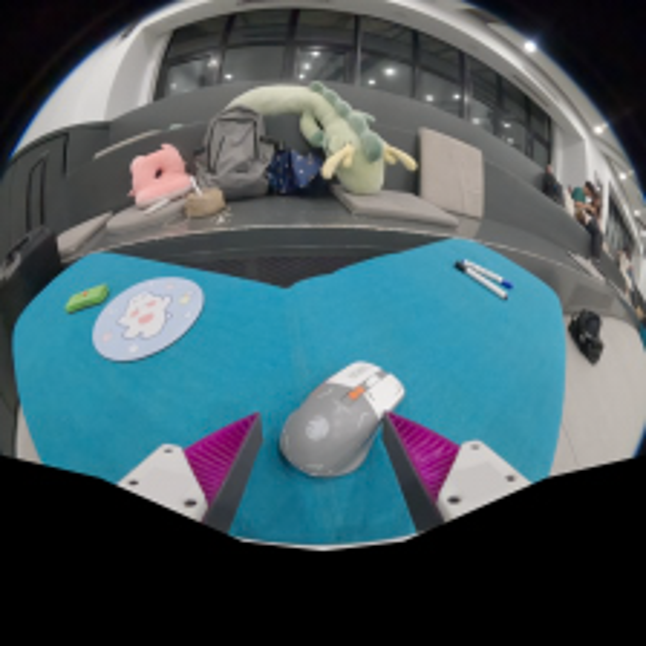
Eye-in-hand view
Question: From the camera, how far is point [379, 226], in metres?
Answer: Roughly 0.721 m

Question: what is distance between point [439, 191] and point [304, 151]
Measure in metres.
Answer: Roughly 0.729 m

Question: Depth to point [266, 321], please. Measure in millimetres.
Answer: Roughly 319 mm

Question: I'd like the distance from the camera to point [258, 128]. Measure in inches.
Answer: Roughly 30.8 in

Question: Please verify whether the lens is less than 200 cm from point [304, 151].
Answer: Yep

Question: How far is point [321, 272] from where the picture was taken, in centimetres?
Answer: Roughly 74.7 cm

